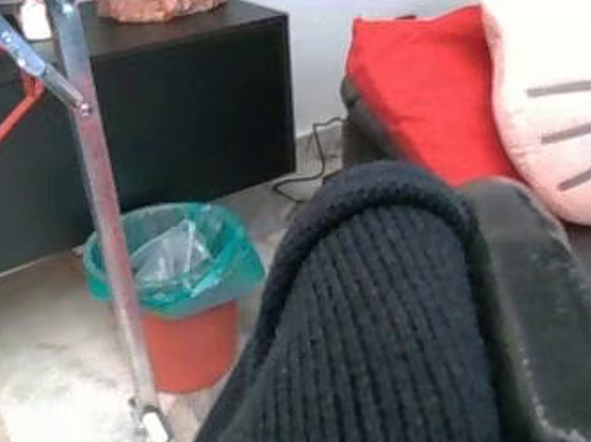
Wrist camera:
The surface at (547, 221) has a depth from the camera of 7.9 centimeters.
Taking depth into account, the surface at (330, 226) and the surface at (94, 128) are 60.7 centimeters apart.
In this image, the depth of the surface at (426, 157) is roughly 89.4 centimeters.
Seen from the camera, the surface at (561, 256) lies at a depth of 7.2 centimeters.
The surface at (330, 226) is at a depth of 7.1 centimeters.
